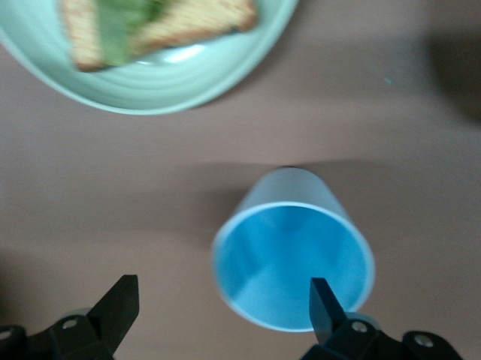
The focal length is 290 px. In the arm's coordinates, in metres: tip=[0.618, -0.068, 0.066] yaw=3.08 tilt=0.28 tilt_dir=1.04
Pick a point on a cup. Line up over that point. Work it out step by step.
Cup: at (289, 234)
Going straight down, the gripper lands at: (241, 231)
Offset right in the picture ~ 0.038 m
Offset up in the picture ~ 0.000 m
Picture right, in the arm's axes = (cos(yaw), sin(yaw)) = (cos(3.08), sin(3.08)) = (-0.998, 0.062)
Picture up, in the arm's axes = (-sin(yaw), cos(yaw)) = (-0.062, -0.998)
Move = offset right * picture right + offset up * picture up = 0.038 * (-0.998, 0.062) + 0.000 * (-0.062, -0.998) = (-0.038, 0.002) m
Goal = tip + move = (0.618, -0.068) + (-0.038, 0.002) = (0.580, -0.066) m
Distance to move = sqrt((-0.038)**2 + 0.002**2) = 0.038 m
Already lined up (within 0.02 m)? 0.038 >= 0.02, so no
